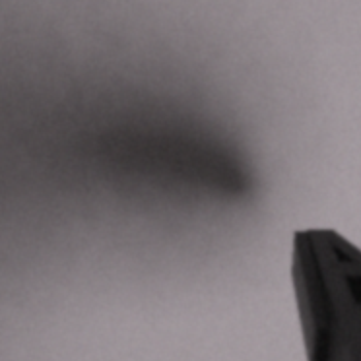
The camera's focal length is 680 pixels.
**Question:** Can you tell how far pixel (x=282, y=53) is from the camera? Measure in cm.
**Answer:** Pixel (x=282, y=53) sits about 12.9 cm away.

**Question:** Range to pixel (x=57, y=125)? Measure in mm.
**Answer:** Estimated at 128 mm.

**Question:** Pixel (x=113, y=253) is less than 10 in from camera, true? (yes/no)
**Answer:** yes

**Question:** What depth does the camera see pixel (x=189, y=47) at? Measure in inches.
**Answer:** That's 5.0 in.

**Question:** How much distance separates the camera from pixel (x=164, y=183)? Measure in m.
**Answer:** Estimated at 0.133 m.

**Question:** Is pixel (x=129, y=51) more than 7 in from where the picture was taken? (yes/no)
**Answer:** no

